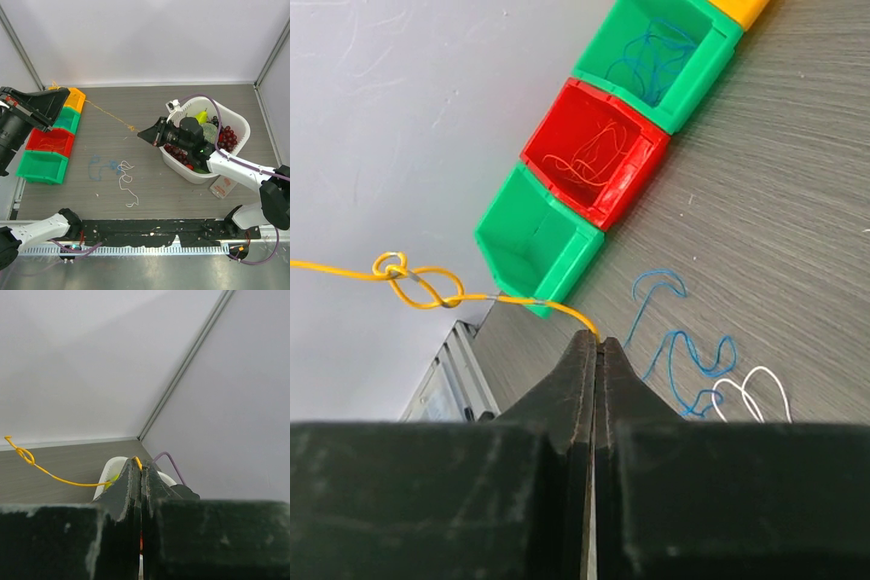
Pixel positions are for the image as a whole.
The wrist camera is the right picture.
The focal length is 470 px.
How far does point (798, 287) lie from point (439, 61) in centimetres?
51.0

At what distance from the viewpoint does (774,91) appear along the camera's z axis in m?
0.426

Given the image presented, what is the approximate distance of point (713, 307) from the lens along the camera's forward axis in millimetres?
398

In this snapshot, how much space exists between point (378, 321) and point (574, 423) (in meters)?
0.714

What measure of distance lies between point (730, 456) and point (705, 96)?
528 mm

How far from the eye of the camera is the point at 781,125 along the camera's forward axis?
408mm

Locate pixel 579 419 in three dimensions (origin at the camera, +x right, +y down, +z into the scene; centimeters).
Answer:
(0.0, 2.2, 8.2)

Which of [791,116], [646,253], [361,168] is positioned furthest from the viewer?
[361,168]

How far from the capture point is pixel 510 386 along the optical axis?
597 mm

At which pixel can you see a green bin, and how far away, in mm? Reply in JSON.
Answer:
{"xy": [669, 53], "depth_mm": 562}

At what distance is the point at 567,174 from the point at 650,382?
0.989 feet

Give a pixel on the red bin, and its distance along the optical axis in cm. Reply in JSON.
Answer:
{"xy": [597, 149], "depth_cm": 61.2}

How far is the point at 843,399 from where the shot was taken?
0.293 metres

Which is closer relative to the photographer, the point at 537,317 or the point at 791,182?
the point at 791,182

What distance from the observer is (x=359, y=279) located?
0.686m

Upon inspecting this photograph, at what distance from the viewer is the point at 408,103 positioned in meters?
0.608

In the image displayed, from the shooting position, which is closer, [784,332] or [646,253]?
[784,332]

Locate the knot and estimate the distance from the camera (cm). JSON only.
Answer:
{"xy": [416, 284], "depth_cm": 72.5}

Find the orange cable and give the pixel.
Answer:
[519,299]

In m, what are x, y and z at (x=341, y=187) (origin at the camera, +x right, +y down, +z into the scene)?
(-0.307, -0.132, 0.622)

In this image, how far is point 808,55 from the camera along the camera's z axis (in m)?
0.409
